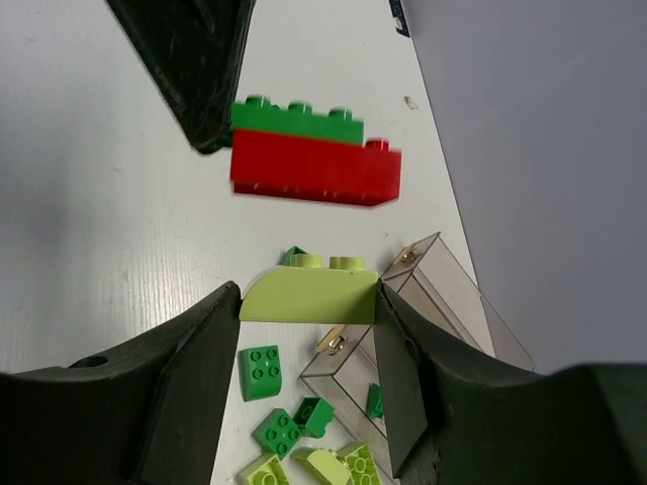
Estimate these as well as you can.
Can you see whether the spot at (x=435, y=132) or the spot at (x=123, y=237) is farther from the camera?
a: the spot at (x=123, y=237) b: the spot at (x=435, y=132)
Answer: b: the spot at (x=435, y=132)
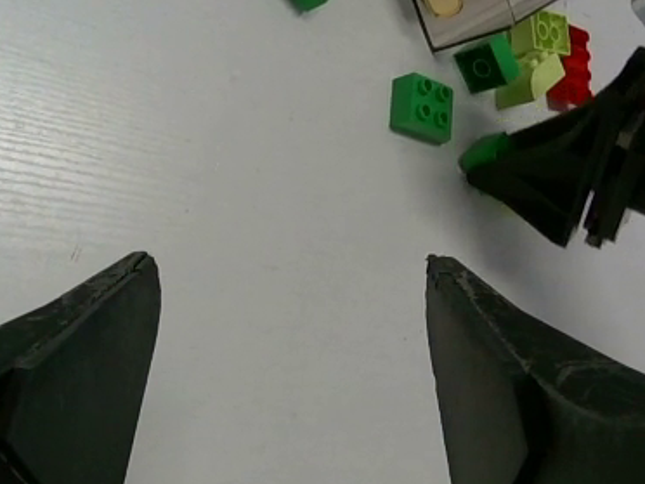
Can you see whether the spot at (x=123, y=365) or the spot at (x=384, y=120) is farther from the camera?
a: the spot at (x=123, y=365) b: the spot at (x=384, y=120)
Answer: b: the spot at (x=384, y=120)
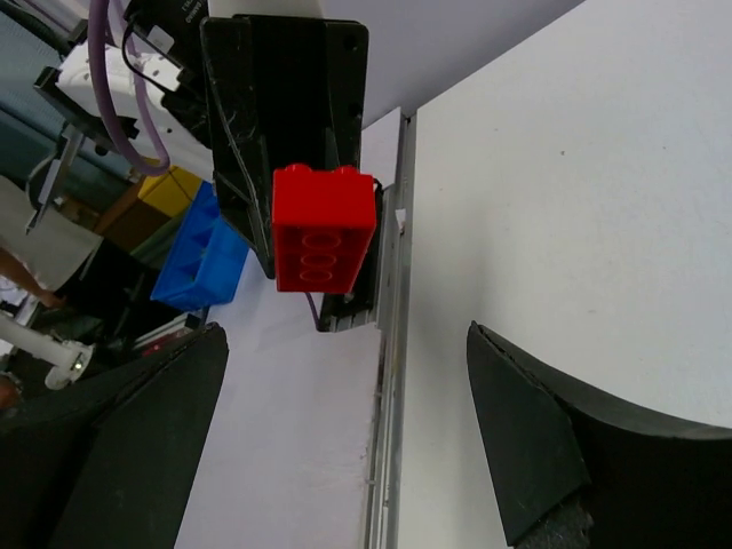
Can you see whether the spot at (x=480, y=203) or the spot at (x=697, y=286) is farther from the camera?
a: the spot at (x=480, y=203) b: the spot at (x=697, y=286)
Answer: a: the spot at (x=480, y=203)
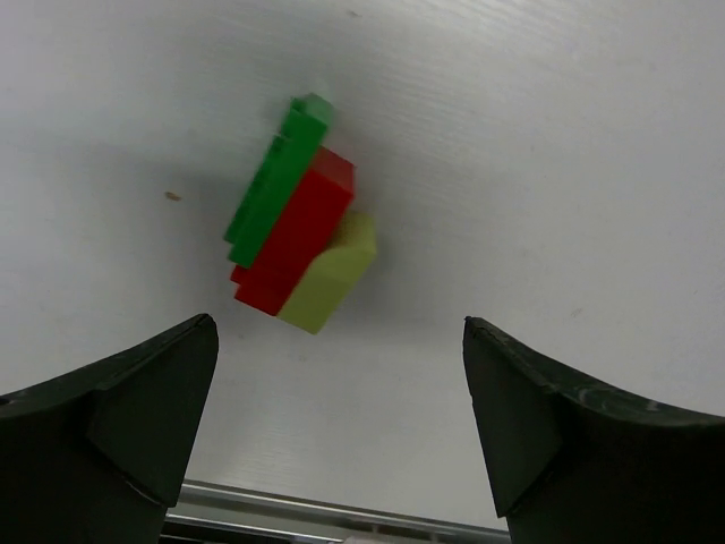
Can you see whether the spot at (x=119, y=519) or the spot at (x=540, y=132) is farther from the camera?
a: the spot at (x=119, y=519) b: the spot at (x=540, y=132)
Answer: b: the spot at (x=540, y=132)
